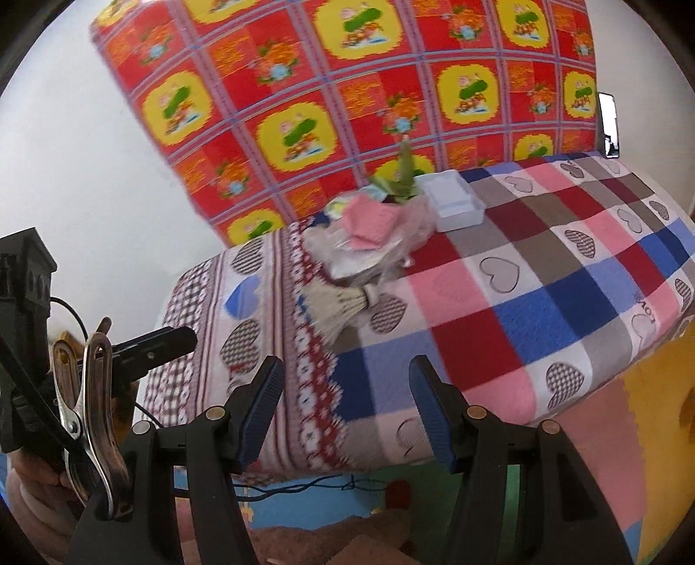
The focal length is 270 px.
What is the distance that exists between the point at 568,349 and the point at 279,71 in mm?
499

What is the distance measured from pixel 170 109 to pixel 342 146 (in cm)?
29.5

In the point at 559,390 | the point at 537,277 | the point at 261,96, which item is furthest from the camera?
the point at 261,96

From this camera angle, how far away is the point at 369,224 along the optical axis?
326 millimetres

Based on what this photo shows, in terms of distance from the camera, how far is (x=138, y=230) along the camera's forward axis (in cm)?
43.3

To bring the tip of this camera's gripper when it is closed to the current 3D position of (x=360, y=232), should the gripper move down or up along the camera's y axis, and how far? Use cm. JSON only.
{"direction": "up", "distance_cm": 10.8}

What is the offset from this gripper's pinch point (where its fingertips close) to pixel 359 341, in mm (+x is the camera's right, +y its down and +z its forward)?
(11, 19, 166)

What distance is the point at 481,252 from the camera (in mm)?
312

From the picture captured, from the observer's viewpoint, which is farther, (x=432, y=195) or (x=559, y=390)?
(x=432, y=195)

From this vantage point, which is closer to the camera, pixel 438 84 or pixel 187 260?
pixel 438 84

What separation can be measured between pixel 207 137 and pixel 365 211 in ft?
0.917

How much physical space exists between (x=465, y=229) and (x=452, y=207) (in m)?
0.036

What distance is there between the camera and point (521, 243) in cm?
29.8

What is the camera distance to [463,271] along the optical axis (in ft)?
0.999

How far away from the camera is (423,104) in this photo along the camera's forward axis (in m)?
0.339

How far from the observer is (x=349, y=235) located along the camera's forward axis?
0.343 metres

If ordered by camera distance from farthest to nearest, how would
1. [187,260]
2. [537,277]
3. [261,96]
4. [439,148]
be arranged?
[187,260] → [439,148] → [261,96] → [537,277]

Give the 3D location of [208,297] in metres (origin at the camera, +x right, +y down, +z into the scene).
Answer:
(-0.255, 0.010, 0.440)

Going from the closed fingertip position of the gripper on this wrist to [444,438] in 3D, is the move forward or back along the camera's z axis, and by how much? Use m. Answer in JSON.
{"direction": "back", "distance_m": 0.056}

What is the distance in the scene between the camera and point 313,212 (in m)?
0.484

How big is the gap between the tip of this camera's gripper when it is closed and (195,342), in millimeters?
113

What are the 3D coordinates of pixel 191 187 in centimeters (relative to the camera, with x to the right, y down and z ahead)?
(-27.6, -18.2, 38.7)

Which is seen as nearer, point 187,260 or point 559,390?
point 559,390

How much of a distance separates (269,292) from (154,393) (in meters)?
0.278

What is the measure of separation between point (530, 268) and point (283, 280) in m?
0.346

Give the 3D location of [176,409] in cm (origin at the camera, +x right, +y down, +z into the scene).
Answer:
(-25.6, 17.5, 30.8)

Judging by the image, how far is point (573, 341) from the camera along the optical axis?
20.1 centimetres
